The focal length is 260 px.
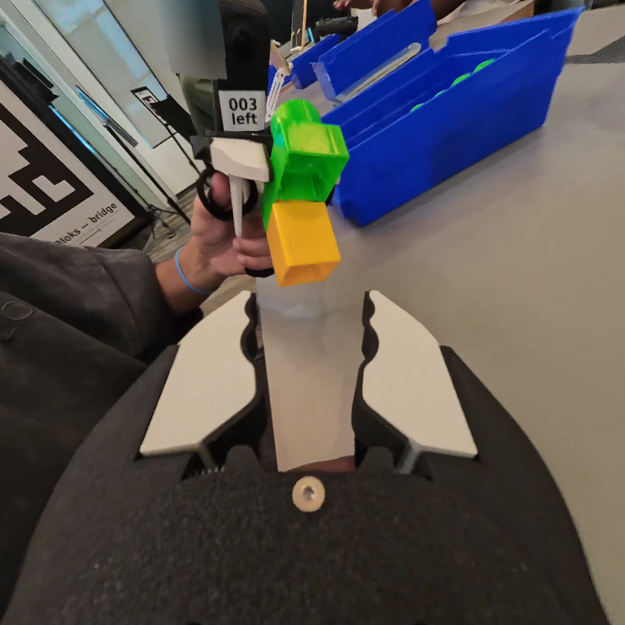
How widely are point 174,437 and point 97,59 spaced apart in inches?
222.08

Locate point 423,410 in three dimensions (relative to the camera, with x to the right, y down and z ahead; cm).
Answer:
(2.9, 2.6, 6.9)

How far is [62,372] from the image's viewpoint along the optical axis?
26.5 cm

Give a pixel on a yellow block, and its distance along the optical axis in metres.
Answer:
[301, 243], 0.140 metres

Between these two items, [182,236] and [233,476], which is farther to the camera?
[182,236]

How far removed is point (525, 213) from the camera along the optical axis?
264 millimetres

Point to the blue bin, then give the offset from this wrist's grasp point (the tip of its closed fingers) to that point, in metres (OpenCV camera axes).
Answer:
(439, 128), offset (0.148, -0.202, 0.159)

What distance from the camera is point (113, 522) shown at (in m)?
0.048

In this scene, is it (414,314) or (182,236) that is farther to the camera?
(182,236)

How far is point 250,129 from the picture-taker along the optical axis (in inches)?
9.63

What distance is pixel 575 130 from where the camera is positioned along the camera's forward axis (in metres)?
0.308

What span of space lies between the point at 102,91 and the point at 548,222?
5.485 m

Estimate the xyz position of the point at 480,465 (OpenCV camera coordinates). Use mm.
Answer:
(37, 34, 58)

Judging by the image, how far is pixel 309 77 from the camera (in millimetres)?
1225

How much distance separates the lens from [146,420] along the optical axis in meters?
0.066

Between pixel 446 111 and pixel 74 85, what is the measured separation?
5299 millimetres

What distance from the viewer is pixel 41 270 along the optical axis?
0.998ft

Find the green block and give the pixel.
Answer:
(309, 152)

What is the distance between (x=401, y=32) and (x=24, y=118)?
828 mm

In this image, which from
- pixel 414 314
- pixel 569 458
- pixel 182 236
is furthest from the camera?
pixel 182 236
